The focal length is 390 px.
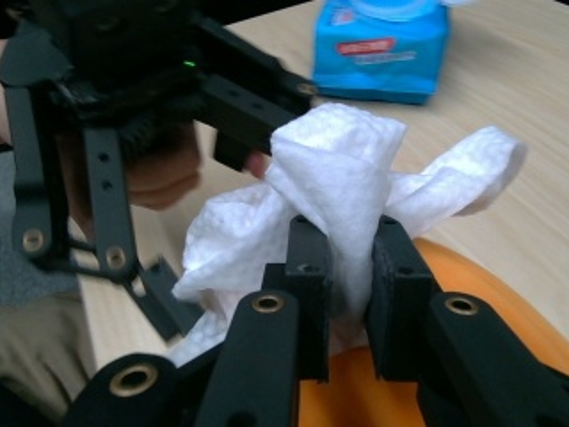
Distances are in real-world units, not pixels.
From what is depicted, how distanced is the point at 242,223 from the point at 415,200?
0.045m

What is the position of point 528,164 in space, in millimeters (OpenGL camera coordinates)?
(190, 38, -289)

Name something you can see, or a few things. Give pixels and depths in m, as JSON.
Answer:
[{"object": "crumpled white wipe", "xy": [345, 178], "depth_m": 0.083}]

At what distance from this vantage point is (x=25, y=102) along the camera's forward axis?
0.431ft

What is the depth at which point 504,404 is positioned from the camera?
0.150 ft

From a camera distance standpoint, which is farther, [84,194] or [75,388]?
[75,388]

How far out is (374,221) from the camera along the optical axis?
0.087 metres

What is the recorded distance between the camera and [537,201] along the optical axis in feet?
0.868

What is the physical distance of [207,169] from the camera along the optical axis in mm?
319

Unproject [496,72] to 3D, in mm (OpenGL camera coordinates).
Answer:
(214, 143, -377)

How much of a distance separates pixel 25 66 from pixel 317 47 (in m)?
0.250

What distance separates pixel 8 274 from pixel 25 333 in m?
0.963

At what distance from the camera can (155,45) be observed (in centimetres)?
14.4

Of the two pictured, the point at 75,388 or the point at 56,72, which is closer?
the point at 56,72

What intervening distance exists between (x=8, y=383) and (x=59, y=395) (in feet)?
0.135

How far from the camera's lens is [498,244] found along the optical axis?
0.245 meters

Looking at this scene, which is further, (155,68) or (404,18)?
(404,18)

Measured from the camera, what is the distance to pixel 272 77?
0.554ft
